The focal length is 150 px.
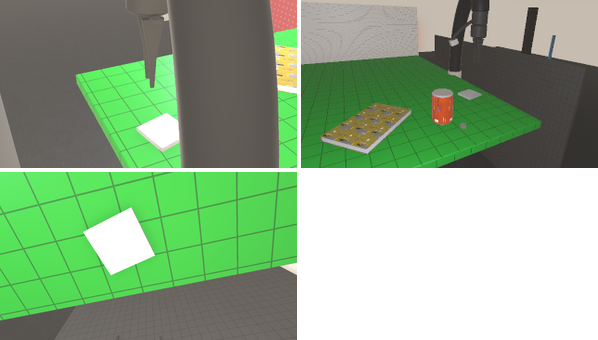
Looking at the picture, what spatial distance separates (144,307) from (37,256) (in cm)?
37.4

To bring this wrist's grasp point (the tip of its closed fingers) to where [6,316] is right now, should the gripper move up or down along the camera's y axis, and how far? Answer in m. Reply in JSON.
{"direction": "down", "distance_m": 0.049}

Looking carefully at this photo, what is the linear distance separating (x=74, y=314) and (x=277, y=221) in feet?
2.15

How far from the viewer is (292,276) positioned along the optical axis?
50.7 centimetres

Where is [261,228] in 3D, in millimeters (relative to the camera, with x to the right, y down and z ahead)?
(174, -43, 235)

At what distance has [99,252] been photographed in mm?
237

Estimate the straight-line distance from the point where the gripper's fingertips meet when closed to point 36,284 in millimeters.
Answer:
239

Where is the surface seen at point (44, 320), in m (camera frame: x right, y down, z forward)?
(-0.738, 0.459, 1.079)

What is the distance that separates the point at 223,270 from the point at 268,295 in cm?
31.3

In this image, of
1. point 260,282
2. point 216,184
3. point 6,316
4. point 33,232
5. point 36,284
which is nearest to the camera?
point 216,184

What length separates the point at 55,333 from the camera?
3.690ft

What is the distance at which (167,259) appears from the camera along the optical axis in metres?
0.25

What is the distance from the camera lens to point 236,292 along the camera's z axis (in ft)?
1.62

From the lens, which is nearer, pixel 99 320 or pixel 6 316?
pixel 6 316

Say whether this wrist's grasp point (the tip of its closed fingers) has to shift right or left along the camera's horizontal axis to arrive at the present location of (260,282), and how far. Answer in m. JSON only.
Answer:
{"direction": "right", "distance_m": 0.384}

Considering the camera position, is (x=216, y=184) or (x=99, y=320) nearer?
(x=216, y=184)

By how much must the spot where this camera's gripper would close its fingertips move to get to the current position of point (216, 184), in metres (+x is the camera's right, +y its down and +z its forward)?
(0.102, -0.167, 0.089)

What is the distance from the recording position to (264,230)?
0.774ft

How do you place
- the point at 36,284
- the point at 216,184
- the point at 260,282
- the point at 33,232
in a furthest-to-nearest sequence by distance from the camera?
the point at 260,282 → the point at 36,284 → the point at 33,232 → the point at 216,184

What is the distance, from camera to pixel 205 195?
21.7cm

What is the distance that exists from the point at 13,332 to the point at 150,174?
151.0cm

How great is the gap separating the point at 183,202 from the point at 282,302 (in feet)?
1.41

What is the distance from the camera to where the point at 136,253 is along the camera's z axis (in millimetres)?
238

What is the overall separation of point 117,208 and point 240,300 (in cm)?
45.1

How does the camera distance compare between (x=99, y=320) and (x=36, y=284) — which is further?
(x=99, y=320)

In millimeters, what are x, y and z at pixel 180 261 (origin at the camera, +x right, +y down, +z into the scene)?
(54, 9, 254)

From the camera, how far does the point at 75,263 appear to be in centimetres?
25.4
